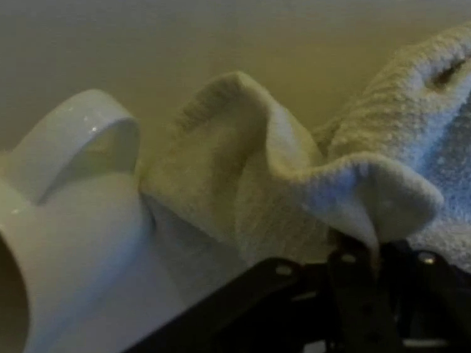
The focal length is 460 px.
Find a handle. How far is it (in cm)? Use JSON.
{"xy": [91, 115], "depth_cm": 16.4}
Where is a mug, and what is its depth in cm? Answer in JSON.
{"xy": [14, 227], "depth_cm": 14.7}
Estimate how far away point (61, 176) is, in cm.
17.5
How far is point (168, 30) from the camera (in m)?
0.22
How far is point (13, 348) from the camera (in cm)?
18.0
